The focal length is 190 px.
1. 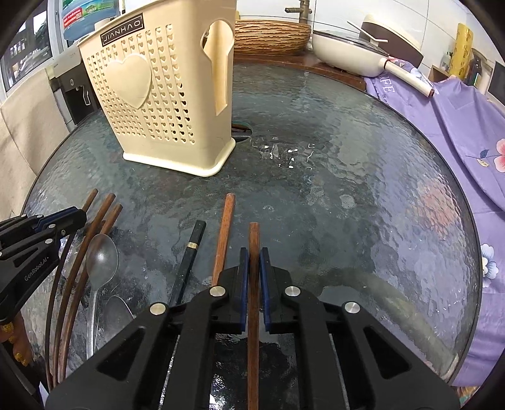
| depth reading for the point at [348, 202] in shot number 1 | 6.5 inches |
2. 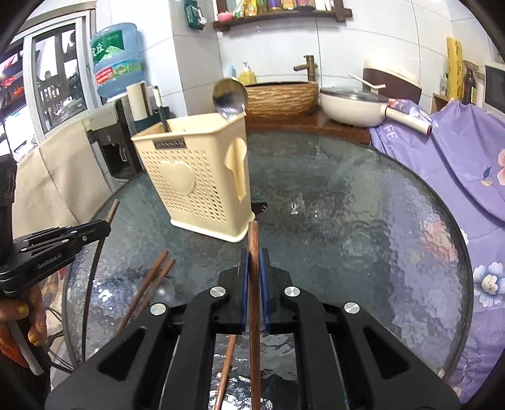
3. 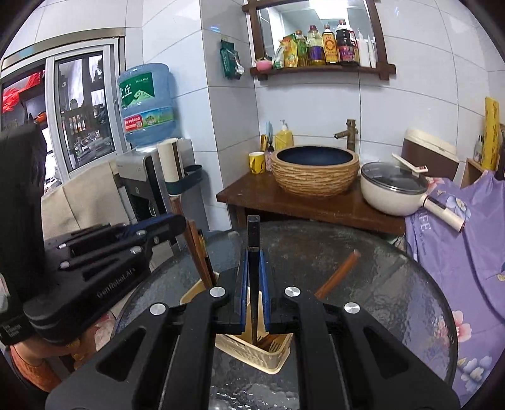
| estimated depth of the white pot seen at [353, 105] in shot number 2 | 20.7 inches |
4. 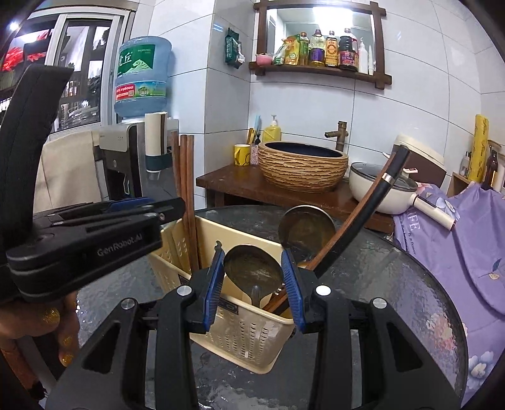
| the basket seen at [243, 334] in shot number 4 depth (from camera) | 5.2 inches |
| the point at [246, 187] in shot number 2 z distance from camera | 10.0 inches |
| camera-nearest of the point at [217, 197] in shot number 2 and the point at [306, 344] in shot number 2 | the point at [306, 344] in shot number 2 |
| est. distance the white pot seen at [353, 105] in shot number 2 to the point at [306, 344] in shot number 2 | 27.0 inches |
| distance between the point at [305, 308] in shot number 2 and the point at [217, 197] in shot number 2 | 6.9 inches |
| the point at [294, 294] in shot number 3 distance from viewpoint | 2.9 inches |
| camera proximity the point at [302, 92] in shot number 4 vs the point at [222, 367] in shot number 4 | the point at [222, 367] in shot number 4 |
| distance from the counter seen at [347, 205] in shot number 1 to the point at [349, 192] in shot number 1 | 0.7 inches |
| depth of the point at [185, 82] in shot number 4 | 28.5 inches |
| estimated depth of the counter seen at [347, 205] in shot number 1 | 6.4 inches |
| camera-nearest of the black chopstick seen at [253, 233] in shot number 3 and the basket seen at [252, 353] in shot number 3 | the black chopstick |
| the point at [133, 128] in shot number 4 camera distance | 23.7 inches |
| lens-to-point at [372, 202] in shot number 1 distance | 6.5 inches |
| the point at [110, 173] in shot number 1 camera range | 7.2 inches |
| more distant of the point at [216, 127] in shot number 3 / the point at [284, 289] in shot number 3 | the point at [216, 127] in shot number 3 |
